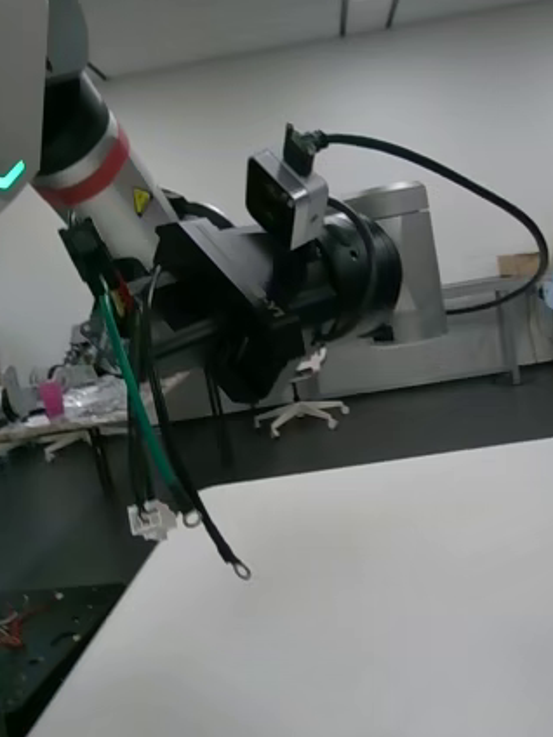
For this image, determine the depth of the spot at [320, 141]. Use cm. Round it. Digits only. 35
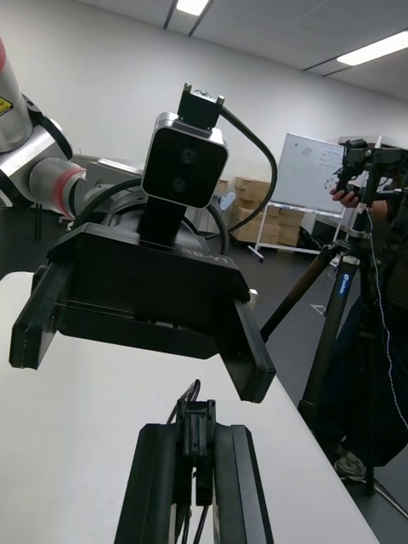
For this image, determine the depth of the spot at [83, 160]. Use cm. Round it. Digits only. 405
